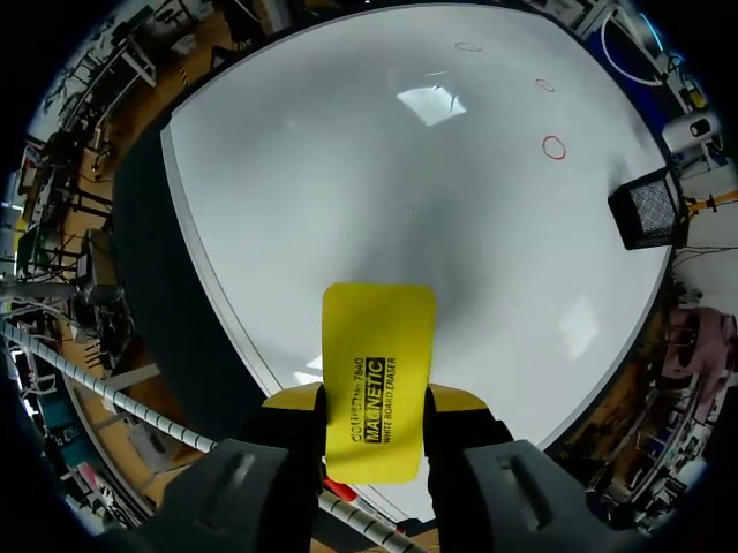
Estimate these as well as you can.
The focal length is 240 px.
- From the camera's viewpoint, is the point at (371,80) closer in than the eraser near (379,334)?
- No
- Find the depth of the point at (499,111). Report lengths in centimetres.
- 17.7cm.
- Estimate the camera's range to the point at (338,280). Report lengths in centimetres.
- That's 17.2cm.
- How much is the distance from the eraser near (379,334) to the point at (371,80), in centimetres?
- 23.4cm
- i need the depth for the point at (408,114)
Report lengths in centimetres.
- The point at (408,114) sits about 17.6cm away.
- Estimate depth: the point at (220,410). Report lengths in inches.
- Roughly 6.6in.
